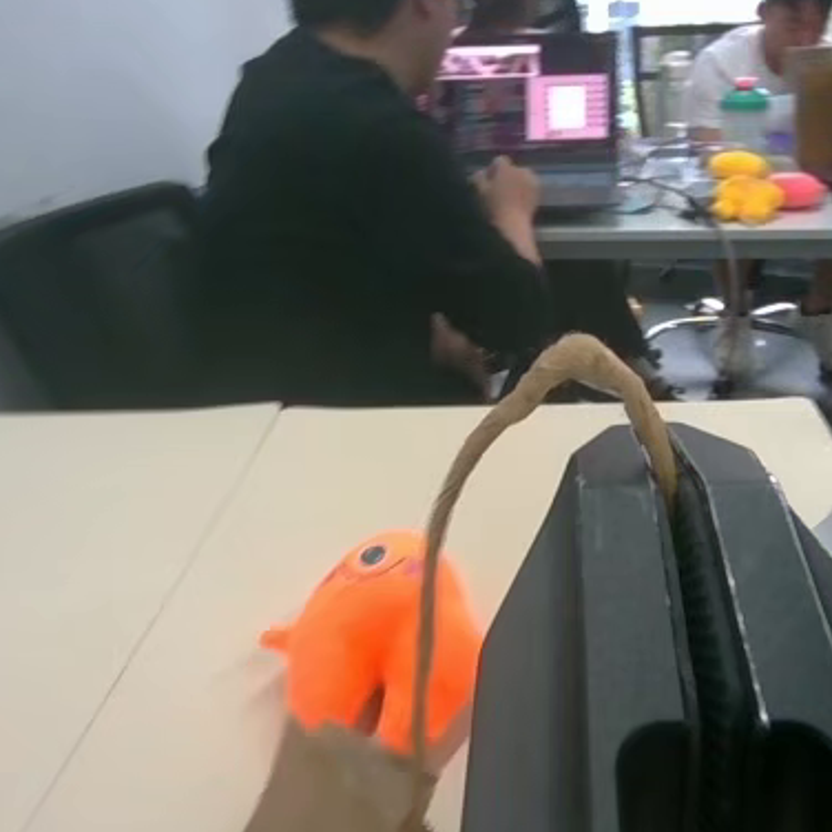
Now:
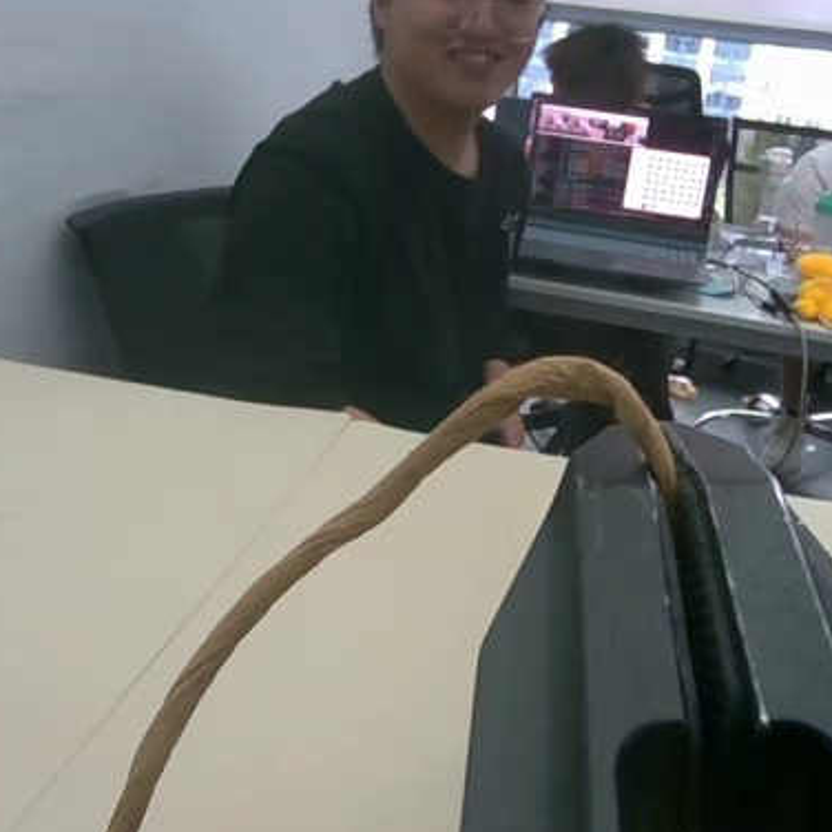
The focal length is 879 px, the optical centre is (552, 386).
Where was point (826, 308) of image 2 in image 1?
[744, 206]
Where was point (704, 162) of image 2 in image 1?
[601, 79]
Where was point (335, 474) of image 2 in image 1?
[271, 466]
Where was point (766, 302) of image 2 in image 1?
[685, 210]
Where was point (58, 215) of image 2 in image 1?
out of view
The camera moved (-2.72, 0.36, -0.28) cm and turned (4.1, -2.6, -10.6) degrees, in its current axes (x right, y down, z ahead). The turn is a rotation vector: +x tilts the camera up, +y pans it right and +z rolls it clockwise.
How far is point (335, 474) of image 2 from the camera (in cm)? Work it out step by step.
Match in image 1: (271, 466)
Lens distortion: small
With the camera's turn undone = (271, 466) rotated by (-4.1, 2.6, 10.6) degrees = (297, 479)
Shift in x = 297 - 335 = -38 px
Pixels from centre = 297 - 552 = -255 px
Depth = (focal length * move right - pixels from centre * move ahead) / shift = (879 * (-2.72) - (-255) * (-0.28)) / (-38) = (-2390.88 - 71.4) / (-38) = -2462.28 / (-38) = 64.8 cm
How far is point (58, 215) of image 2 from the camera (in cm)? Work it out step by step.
Match in image 1: out of view, so can't triangulate
Estimated depth ~ 109.2 cm
